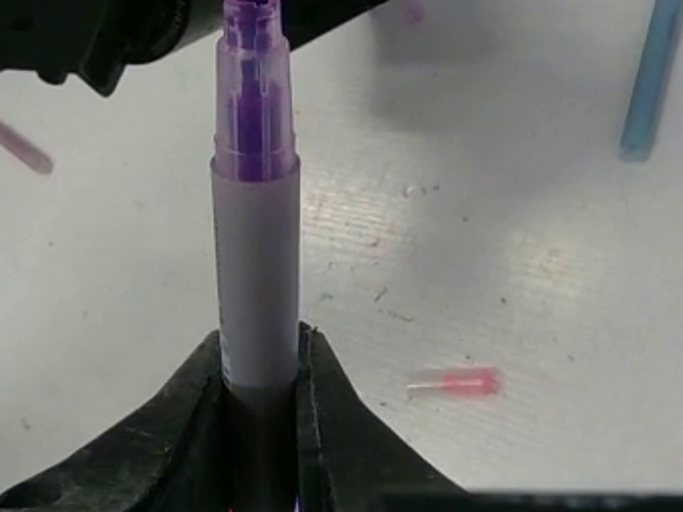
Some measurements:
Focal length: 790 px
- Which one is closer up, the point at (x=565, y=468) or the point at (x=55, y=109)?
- The point at (x=565, y=468)
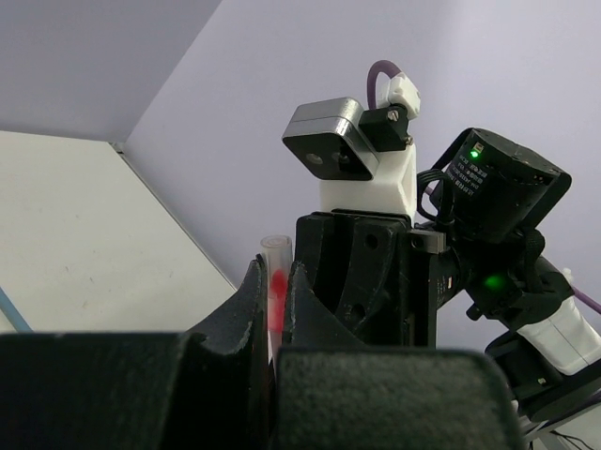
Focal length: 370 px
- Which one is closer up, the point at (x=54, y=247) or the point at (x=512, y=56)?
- The point at (x=54, y=247)
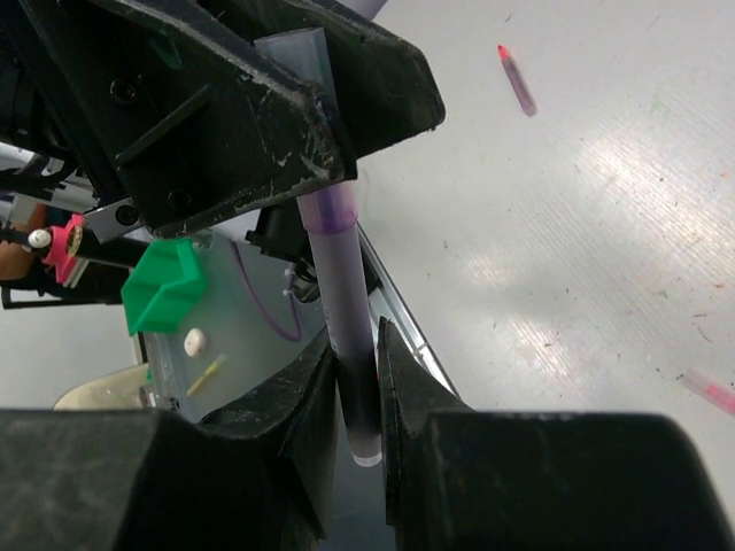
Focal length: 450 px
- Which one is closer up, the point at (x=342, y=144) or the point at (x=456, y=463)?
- The point at (x=456, y=463)
